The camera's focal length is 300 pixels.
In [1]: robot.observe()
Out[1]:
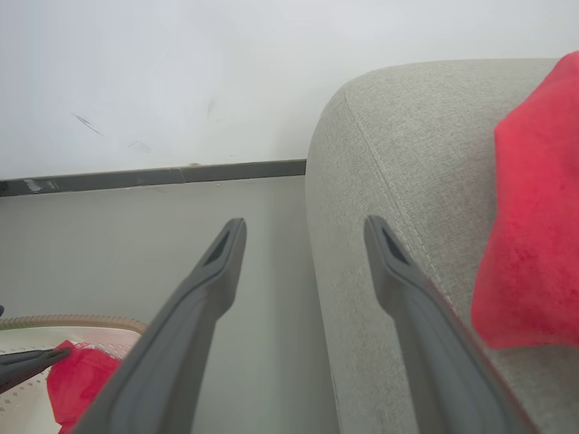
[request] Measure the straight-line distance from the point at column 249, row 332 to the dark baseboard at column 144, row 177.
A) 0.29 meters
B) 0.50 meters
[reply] B
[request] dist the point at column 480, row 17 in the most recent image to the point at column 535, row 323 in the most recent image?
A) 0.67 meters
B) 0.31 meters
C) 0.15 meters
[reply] A
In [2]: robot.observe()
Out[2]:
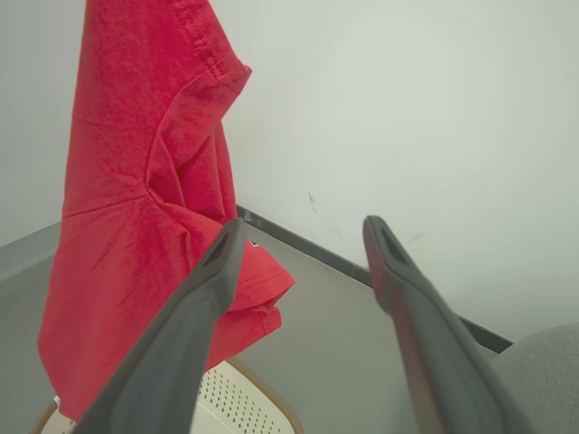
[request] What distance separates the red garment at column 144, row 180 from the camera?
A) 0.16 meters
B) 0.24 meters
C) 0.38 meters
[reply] A
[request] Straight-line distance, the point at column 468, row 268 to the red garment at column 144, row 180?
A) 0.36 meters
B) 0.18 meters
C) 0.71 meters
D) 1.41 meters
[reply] C
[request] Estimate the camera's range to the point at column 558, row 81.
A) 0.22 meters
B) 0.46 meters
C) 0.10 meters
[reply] B
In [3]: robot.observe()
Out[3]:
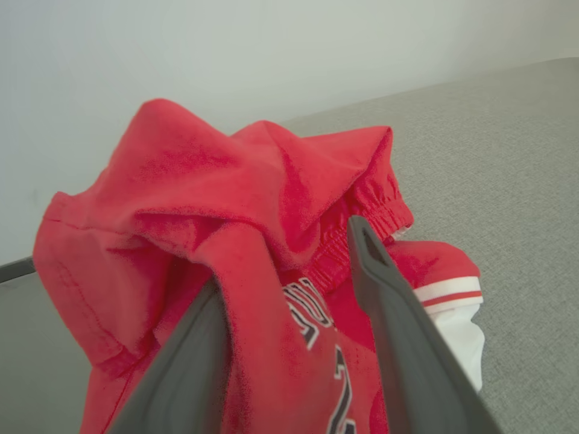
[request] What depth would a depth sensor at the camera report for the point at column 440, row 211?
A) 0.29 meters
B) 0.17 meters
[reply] A
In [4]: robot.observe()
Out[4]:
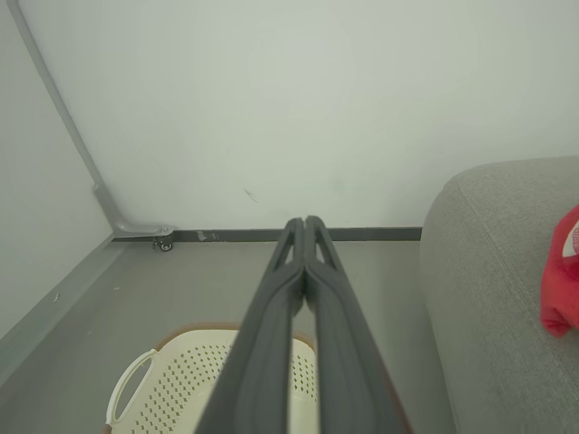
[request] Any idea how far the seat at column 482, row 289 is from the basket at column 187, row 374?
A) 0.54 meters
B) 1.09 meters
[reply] A
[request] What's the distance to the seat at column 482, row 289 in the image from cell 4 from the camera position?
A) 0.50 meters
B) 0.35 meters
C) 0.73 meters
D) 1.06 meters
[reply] B
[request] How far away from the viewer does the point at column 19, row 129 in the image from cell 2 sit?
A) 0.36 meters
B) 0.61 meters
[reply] B
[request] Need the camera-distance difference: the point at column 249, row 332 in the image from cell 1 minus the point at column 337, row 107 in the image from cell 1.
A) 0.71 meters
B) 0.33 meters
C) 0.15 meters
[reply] C
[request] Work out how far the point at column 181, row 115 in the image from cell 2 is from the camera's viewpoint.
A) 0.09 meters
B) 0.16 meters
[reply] B
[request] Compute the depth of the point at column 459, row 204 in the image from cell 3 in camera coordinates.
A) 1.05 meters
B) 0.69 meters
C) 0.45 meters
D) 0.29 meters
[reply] D
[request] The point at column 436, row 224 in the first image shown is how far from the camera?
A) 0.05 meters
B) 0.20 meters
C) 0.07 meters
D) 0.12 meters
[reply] B
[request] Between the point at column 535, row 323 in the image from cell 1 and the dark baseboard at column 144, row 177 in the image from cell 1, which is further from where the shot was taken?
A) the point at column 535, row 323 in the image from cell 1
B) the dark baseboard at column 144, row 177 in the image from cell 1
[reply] B
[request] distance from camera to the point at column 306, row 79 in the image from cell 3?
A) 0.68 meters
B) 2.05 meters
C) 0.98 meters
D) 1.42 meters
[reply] A
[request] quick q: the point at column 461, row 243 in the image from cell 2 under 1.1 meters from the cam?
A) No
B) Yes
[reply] B
